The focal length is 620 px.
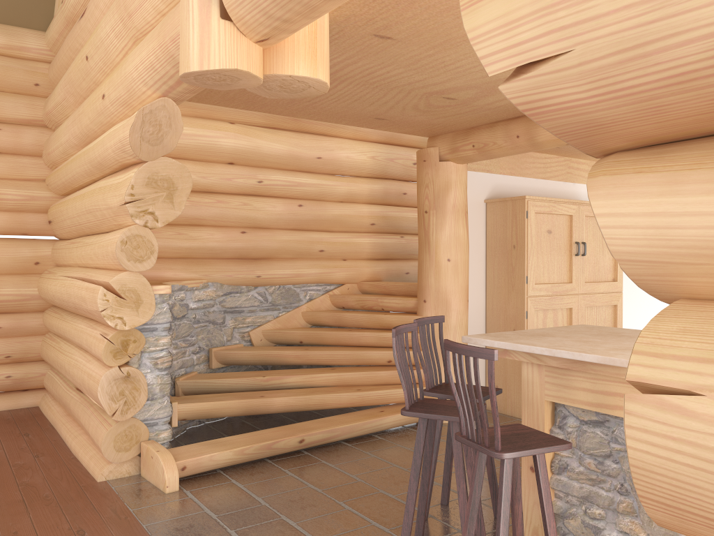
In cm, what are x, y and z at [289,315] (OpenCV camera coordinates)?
(-78, 54, 713)

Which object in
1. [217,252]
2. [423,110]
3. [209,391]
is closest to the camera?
[423,110]

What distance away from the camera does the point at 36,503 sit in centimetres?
435

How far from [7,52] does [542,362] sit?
6.87 m

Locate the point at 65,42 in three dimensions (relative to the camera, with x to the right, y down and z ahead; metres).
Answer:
(-2.93, -2.26, 6.21)

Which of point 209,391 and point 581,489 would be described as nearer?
point 581,489

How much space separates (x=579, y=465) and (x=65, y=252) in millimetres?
5592

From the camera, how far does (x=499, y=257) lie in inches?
273

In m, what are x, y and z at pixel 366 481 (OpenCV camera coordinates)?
(0.07, 1.65, 4.78)

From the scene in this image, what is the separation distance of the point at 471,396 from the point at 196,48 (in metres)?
2.06

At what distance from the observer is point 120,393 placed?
4782 mm

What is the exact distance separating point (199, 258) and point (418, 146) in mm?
3295

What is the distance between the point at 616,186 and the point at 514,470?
86.2 inches

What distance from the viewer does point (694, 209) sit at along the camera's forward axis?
114 centimetres

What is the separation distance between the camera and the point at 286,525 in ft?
13.1

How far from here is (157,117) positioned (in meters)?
4.07

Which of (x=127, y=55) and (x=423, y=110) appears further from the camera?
(x=423, y=110)

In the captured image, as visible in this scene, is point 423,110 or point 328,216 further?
point 328,216

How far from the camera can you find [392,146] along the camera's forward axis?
7.88 metres

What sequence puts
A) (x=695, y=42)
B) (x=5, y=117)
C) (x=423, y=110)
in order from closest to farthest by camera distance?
(x=695, y=42), (x=423, y=110), (x=5, y=117)

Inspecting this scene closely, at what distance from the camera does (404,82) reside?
4.62 metres

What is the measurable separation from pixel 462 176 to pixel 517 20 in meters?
5.34

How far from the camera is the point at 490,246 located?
7048 mm
